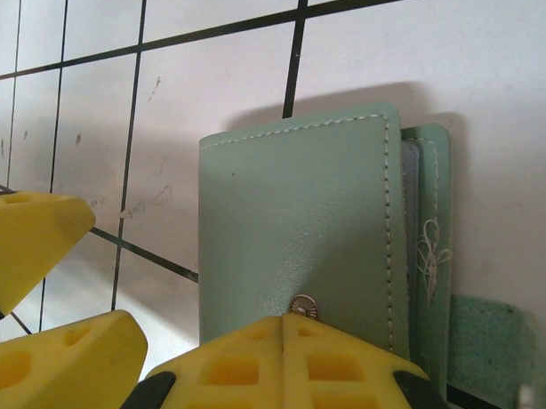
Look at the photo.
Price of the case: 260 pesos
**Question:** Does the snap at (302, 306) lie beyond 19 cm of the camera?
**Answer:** no

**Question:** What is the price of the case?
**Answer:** 260 pesos

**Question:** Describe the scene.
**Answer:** A pale green, stitched wallet-like case with a metal snap lies on a white surface marked with dark grid lines. Some loose thread hangs from its right edge. Yellow gripper fingers reach in from the bottom and left of the view.

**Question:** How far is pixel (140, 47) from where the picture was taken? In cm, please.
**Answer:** 17.6 cm

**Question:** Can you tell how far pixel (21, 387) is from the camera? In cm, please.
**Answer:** 6.8 cm

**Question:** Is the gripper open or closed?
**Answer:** The front fingers look closed

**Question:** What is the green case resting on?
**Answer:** The green case is on a white surface with dark grid lines.

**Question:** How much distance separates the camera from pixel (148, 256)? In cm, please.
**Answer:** 16.8 cm

